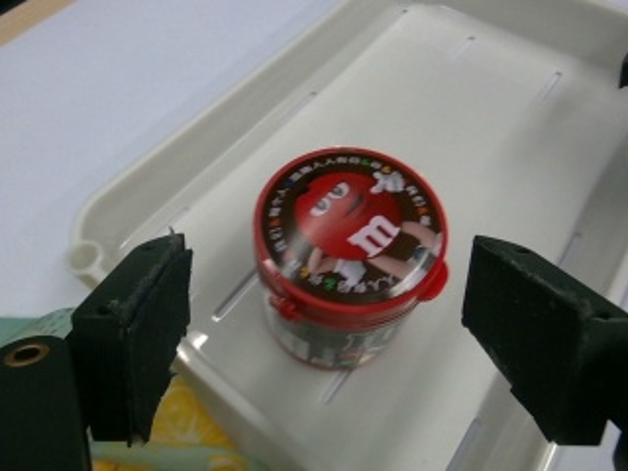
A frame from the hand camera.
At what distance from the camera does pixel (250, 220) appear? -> 23 cm
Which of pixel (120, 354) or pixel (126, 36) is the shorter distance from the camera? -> pixel (120, 354)
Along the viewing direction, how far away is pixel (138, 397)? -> 7 cm
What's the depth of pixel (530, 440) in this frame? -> 18 cm
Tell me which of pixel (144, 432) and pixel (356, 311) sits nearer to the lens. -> pixel (144, 432)
